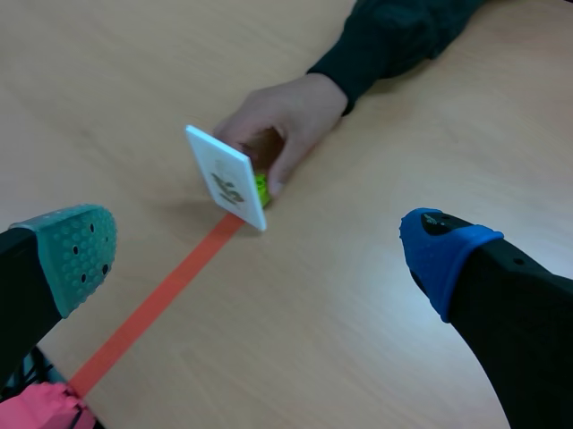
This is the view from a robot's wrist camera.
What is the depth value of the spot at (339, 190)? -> 36.0 cm.
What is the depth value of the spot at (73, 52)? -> 47.1 cm.
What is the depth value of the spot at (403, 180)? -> 36.2 cm.
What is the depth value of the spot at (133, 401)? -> 28.6 cm.
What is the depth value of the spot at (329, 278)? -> 32.3 cm.
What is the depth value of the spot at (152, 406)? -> 28.4 cm.
